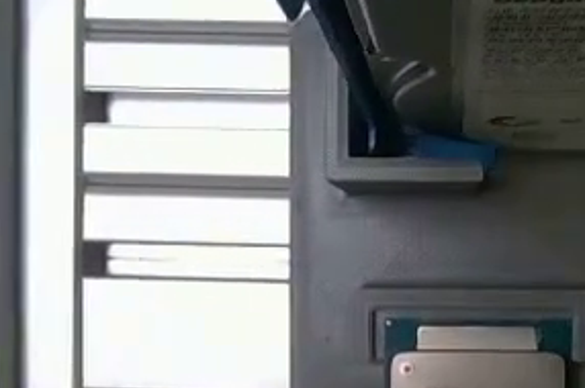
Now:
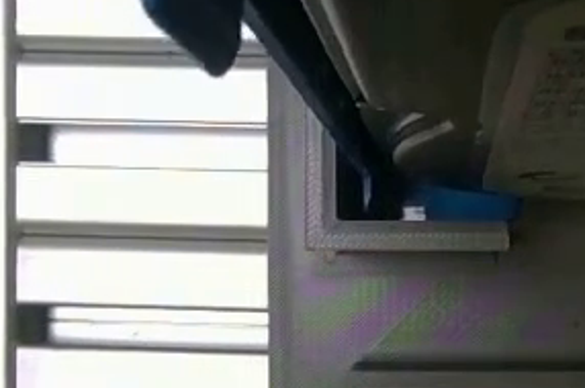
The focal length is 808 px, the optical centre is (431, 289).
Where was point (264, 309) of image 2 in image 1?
[287, 242]
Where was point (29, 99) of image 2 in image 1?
[95, 71]
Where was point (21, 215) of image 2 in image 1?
[87, 167]
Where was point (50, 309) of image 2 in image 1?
[110, 247]
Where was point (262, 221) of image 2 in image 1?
[284, 170]
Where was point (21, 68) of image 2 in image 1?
[88, 45]
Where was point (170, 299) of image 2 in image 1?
[209, 237]
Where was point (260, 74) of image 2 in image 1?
[283, 50]
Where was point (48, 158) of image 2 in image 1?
[107, 120]
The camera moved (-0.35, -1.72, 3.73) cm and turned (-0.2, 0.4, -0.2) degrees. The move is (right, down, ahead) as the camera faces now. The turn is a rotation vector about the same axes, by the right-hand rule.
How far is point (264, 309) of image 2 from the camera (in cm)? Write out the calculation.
Match in image 1: (287, 242)
Lens distortion: small
Corrected for the turn = (287, 242) rotated by (0.2, -0.4, 0.2) degrees = (281, 239)
Shift in y = 239 − 309 = -70 px
Pixels from centre = 239 − 289 = -50 px
Depth = (focal length × move down − pixels from centre × move ahead) / shift = (808 × (-1.72) − (-50) × 3.73) / (-70) = (-1389.76 − (-186.5)) / (-70) = -1203.26 / (-70) = 17.2 cm
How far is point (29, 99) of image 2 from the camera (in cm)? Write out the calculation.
Match in image 1: (95, 71)
Lens distortion: small
Corrected for the turn = (95, 71) rotated by (0.2, -0.4, 0.2) degrees = (89, 66)
Shift in x = 89 − 29 = 60 px
Pixels from centre = 89 − 431 = -342 px
Depth = (focal length × move right − pixels from centre × move ahead) / shift = (808 × (-0.35) − (-342) × 3.73) / 60 = (-282.8 − (-1275.66)) / 60 = 992.86 / 60 = 16.5 cm
